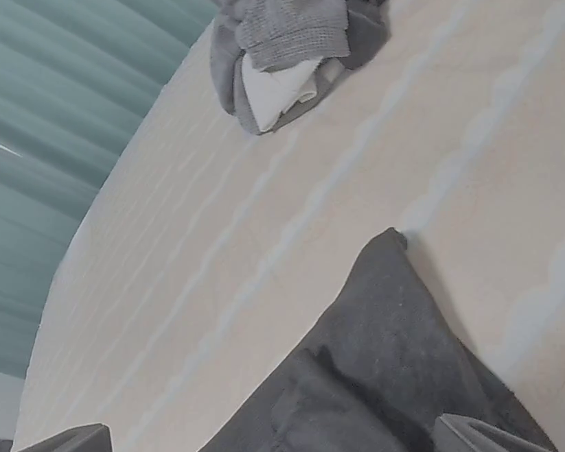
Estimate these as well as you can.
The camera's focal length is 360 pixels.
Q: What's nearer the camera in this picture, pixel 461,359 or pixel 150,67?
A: pixel 461,359
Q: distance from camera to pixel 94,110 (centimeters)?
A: ~137.3cm
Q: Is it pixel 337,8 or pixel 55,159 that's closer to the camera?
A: pixel 337,8
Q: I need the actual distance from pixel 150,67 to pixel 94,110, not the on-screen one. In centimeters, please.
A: ~30.3cm
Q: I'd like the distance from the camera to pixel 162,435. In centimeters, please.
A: ~25.5cm
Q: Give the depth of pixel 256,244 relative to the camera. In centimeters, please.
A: ~27.5cm
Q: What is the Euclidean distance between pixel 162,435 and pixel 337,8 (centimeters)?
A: ~36.7cm
